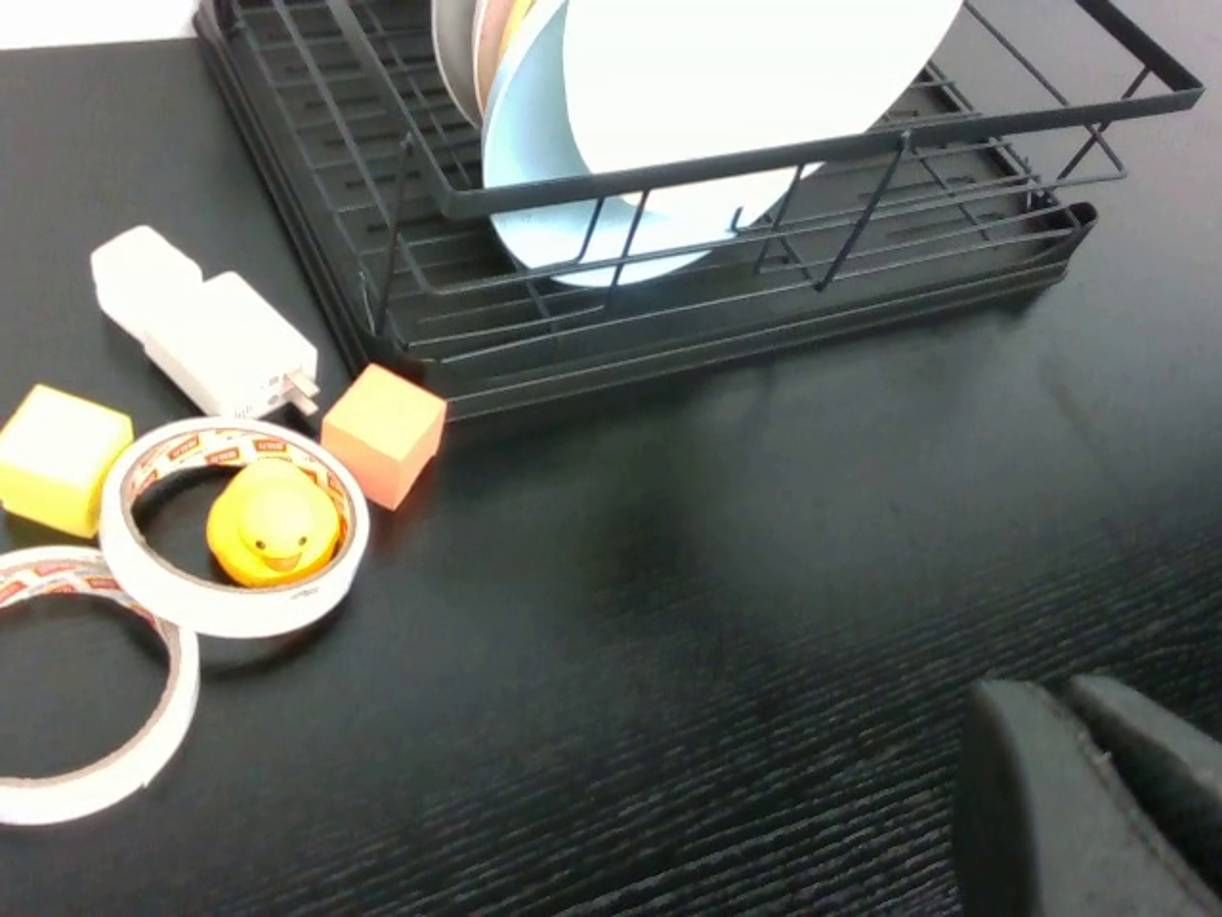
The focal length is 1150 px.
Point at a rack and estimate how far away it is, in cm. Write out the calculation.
Location: (927, 218)
Endpoints: (279, 209), (1095, 209)
Size in pixels = 1095 - 279 = 816 px
Physical size ~ 46.2 cm
Depth = focal length * physical size / size in pixels = 1150 * 46.2 / 816 = 65.1 cm
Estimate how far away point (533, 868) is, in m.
0.409
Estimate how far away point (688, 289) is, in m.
0.596
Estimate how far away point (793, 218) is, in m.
0.658
